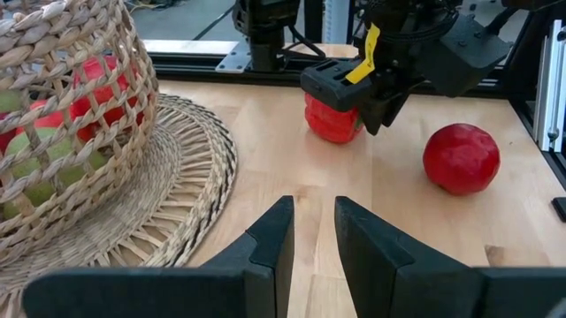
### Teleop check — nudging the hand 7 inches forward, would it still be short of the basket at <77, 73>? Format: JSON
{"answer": false}

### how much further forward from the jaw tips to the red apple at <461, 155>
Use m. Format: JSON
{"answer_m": 0.146}

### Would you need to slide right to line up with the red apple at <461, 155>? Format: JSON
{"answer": true}

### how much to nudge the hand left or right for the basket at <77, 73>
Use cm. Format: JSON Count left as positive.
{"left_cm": 15.0}

